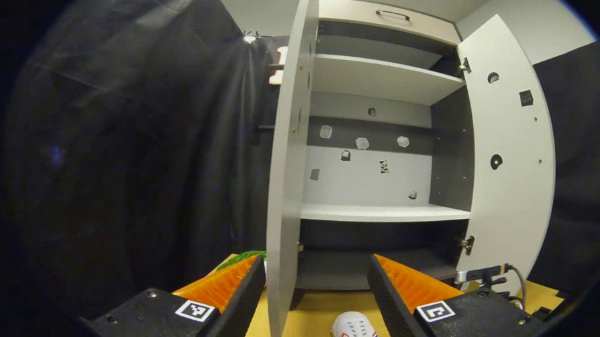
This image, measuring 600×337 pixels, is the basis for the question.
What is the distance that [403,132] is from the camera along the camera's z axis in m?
0.661

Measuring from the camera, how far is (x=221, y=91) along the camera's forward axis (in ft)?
2.744

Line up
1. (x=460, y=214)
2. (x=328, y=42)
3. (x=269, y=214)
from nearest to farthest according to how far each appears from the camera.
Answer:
(x=269, y=214)
(x=460, y=214)
(x=328, y=42)

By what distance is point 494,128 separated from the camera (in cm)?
32.7

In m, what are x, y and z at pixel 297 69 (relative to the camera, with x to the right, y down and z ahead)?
(-0.005, -0.123, 0.212)

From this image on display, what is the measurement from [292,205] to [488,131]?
1.601 feet

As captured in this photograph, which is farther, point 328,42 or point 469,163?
point 328,42

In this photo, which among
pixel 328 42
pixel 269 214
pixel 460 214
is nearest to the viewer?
pixel 269 214

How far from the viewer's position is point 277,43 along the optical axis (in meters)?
0.943

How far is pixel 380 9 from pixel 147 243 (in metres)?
1.089

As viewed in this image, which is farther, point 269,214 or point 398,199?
point 398,199

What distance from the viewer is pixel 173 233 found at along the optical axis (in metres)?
0.594

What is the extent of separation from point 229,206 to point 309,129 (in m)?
0.509

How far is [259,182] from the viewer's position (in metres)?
0.910

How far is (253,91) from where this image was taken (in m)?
0.918

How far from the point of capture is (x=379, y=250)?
24.10 inches

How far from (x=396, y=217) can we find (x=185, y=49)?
0.882 metres

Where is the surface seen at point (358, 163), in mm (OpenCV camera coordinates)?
(189, -19, 675)

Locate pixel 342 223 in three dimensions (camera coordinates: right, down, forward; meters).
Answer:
(0.132, 0.200, 0.652)

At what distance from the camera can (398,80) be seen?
1.717ft

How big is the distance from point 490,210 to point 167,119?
929 millimetres

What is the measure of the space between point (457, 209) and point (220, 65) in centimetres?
107.2

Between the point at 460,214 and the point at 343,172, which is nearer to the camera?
the point at 460,214
